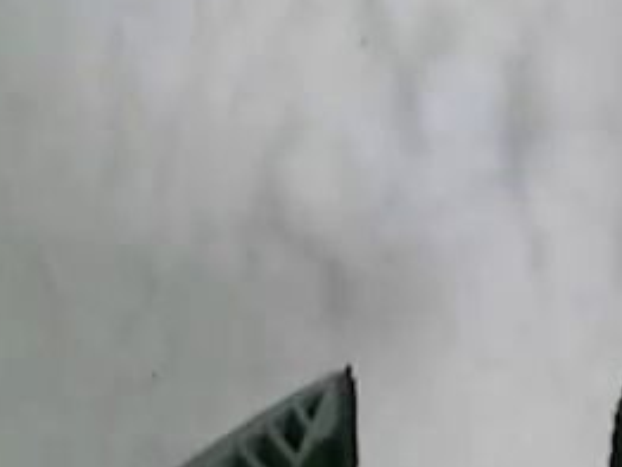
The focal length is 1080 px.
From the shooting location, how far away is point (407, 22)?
0.156m

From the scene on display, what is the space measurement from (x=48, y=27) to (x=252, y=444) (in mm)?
82

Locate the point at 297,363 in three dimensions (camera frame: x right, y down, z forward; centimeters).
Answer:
(-0.2, 1.9, 15.9)

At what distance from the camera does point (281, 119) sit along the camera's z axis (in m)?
0.159

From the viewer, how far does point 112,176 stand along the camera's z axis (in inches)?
6.43

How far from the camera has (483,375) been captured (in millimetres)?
154

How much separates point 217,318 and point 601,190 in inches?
2.32

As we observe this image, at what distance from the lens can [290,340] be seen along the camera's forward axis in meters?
0.159

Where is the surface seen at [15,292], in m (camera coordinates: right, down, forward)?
(-0.044, 0.009, 0.166)

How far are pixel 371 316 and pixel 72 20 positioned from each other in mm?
63

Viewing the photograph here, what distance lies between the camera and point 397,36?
0.514 ft

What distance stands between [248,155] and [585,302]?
0.175ft

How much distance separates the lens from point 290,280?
0.521 feet

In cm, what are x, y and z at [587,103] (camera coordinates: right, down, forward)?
(4.0, -1.9, 15.2)

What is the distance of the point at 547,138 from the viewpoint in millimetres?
153

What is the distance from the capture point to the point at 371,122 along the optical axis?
0.515 feet

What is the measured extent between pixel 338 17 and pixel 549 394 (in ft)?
0.206

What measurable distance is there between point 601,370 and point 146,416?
2.62 inches
